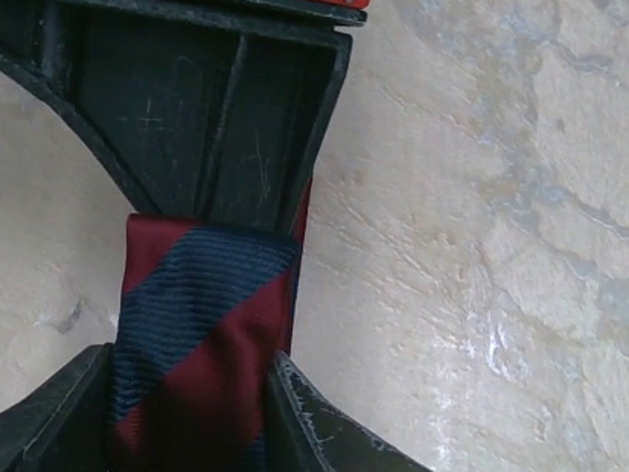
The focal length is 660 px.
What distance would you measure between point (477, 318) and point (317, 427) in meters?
0.122

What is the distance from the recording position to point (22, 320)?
0.599ft

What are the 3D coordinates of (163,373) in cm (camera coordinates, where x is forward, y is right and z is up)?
(13.2, -3.1, -2.8)

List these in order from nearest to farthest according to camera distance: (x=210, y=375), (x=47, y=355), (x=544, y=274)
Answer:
(x=210, y=375) < (x=47, y=355) < (x=544, y=274)

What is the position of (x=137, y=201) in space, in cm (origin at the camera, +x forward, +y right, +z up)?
(14.8, -4.1, 0.8)

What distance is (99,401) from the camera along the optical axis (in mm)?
120

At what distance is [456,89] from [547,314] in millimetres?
82

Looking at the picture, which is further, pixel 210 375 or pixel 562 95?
pixel 562 95

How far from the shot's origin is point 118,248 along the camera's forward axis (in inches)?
7.68

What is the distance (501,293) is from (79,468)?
14.7 cm

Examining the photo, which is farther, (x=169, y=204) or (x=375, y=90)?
(x=375, y=90)

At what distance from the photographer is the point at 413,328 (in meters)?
0.203

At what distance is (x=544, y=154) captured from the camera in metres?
0.233

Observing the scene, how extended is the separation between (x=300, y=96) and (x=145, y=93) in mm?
35

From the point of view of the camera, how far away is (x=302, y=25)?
0.138 meters

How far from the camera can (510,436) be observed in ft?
0.647

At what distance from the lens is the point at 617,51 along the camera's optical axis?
0.833ft

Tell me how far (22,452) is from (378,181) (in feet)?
0.514

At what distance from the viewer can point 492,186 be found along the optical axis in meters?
0.225

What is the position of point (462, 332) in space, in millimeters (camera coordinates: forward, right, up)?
(206, 43, -29)

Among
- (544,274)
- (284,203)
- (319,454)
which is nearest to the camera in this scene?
(319,454)

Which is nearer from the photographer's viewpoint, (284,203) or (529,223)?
(284,203)

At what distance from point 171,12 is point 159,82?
0.062 ft
